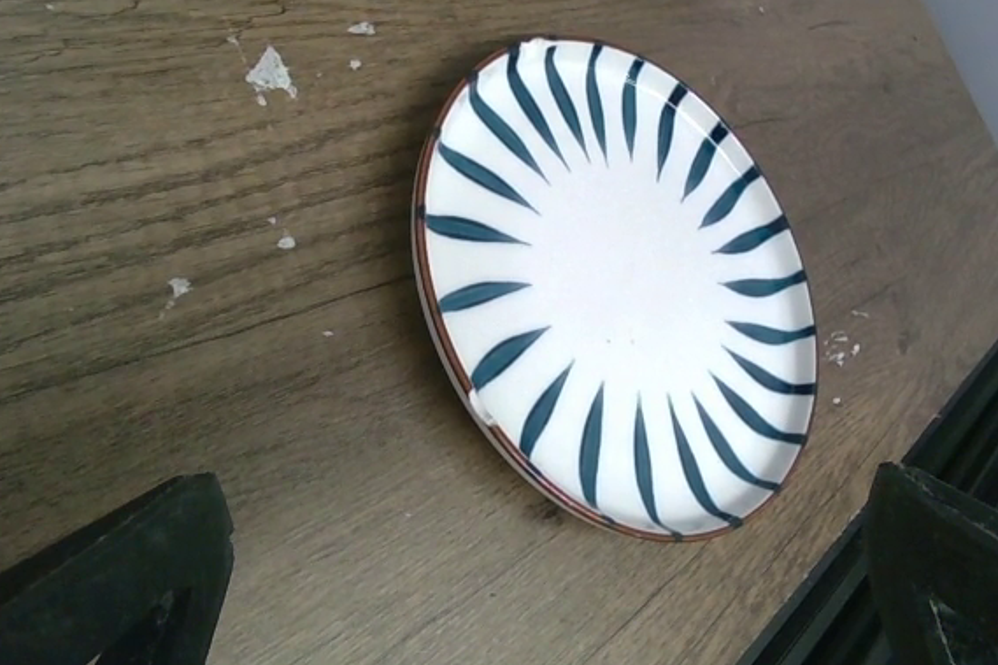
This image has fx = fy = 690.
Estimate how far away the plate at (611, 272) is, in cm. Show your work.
Physical size ≈ 19.5 cm
Edges: (496, 54), (732, 527)
Size in pixels = √((732 − 496)² + (527 − 54)²) = 529 px
Depth = focal length × physical size / size in pixels = 690 × 19.5 / 529 = 25.4 cm
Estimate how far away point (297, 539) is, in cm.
18.3
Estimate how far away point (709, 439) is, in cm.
27.0
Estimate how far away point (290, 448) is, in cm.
18.9
